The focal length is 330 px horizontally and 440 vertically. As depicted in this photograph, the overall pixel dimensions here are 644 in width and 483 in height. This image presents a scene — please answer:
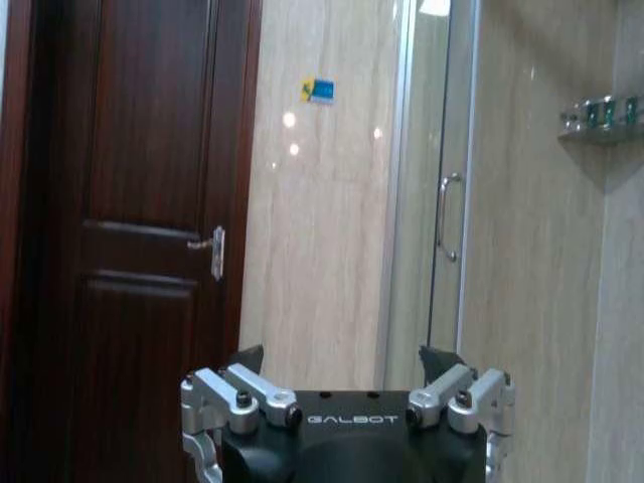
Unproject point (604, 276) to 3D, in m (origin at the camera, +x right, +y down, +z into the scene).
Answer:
(1.166, 0.090, 1.341)

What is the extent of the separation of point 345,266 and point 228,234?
1.544 ft

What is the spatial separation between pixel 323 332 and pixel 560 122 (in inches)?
46.60

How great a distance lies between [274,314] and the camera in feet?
3.967

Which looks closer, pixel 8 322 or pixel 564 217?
pixel 8 322

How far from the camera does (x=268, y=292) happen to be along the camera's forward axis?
120.8 cm

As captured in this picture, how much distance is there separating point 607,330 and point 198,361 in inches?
65.30

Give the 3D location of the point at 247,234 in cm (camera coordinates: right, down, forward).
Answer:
(-28.9, -3.5, 120.1)

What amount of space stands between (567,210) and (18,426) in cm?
220.8

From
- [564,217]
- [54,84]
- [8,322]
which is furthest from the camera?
[564,217]

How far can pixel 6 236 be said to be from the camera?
110.1 cm

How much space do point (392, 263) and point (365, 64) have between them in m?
0.587

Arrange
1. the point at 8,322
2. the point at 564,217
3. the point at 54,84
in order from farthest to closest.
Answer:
1. the point at 564,217
2. the point at 54,84
3. the point at 8,322

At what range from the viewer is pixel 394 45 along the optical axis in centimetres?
127.2

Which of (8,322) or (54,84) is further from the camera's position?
(54,84)

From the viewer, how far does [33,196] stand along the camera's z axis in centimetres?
116.0

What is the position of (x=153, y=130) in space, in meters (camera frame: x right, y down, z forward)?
(-0.675, -0.346, 1.267)

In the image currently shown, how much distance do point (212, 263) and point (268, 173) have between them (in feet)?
1.144

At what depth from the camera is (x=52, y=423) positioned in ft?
4.007

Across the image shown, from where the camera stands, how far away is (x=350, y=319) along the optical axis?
4.074 ft

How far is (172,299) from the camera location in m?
1.268

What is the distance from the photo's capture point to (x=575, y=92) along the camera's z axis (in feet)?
4.434
